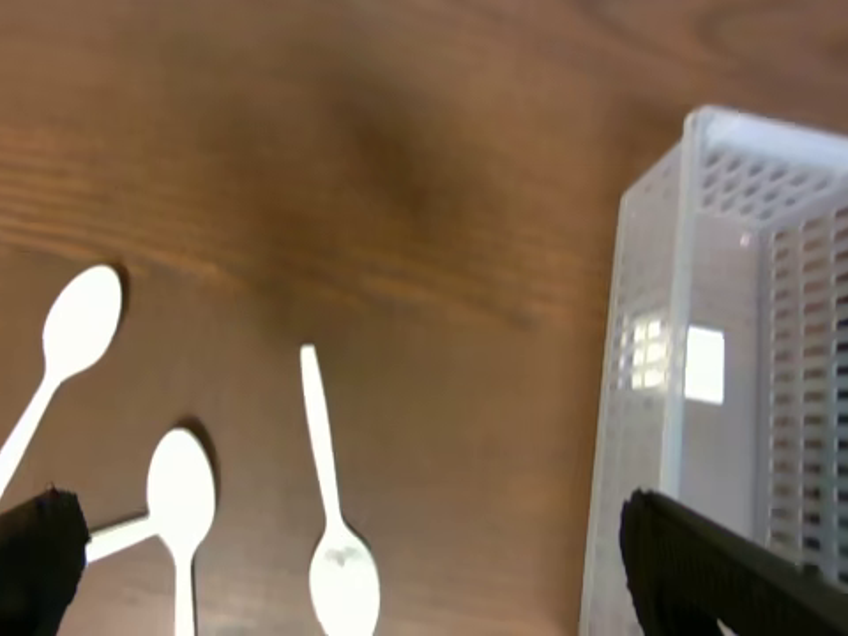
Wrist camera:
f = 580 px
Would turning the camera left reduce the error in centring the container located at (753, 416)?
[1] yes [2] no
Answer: [2]
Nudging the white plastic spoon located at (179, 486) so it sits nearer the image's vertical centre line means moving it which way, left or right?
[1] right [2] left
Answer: [1]
